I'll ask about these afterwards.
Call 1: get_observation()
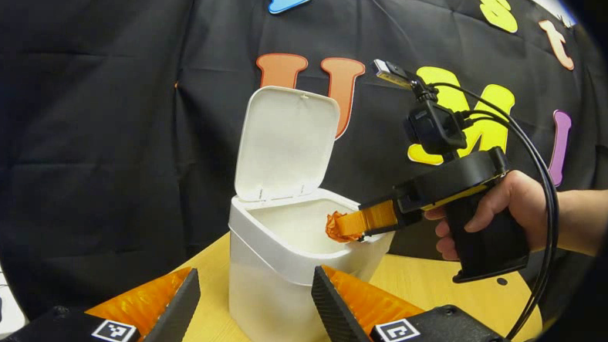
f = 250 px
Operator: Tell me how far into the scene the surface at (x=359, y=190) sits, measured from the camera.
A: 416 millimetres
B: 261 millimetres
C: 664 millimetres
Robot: C
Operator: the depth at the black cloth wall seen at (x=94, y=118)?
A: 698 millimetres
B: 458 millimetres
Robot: B
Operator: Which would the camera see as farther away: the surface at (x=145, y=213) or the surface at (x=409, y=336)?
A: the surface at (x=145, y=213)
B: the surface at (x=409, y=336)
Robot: A
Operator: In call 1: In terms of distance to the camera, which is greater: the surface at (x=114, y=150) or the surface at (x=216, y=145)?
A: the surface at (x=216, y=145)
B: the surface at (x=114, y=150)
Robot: A
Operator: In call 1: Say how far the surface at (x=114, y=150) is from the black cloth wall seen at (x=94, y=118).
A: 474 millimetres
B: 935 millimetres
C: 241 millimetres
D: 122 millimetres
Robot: D
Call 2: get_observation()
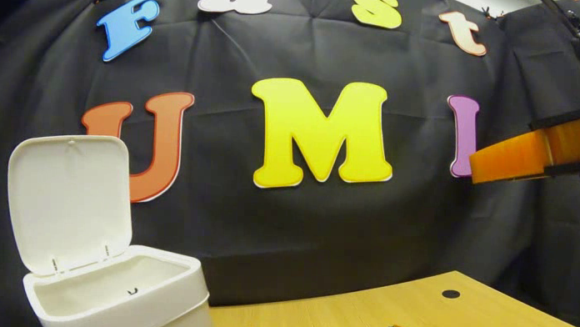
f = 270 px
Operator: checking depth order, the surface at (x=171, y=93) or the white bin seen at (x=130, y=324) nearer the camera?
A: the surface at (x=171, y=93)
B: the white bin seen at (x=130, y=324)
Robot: B
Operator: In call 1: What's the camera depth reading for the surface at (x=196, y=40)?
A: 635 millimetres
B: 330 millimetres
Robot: A
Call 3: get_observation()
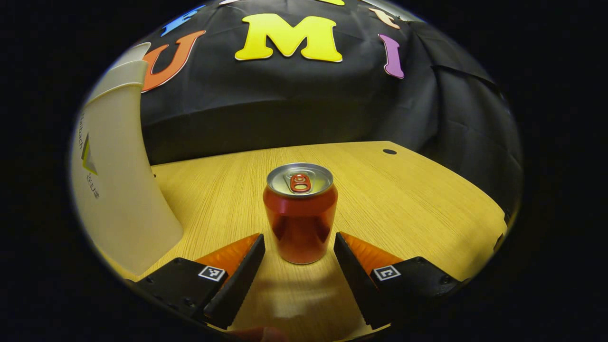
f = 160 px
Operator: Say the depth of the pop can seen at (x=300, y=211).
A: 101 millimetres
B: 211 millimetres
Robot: A
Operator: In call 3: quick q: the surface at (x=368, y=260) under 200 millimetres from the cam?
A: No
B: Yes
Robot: B
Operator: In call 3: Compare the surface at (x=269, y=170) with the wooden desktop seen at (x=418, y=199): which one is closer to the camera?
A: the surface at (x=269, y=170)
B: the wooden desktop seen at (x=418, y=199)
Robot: B
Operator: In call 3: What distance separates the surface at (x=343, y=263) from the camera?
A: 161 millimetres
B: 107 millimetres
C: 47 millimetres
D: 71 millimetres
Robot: B
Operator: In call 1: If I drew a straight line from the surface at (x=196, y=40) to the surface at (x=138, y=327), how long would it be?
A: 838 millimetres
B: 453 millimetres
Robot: A
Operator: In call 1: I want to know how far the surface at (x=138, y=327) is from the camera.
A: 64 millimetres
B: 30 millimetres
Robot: A
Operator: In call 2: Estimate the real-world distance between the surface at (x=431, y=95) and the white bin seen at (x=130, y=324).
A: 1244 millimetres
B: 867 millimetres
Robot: B
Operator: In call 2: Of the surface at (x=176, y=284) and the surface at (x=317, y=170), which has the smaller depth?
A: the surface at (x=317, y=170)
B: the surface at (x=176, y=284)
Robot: B
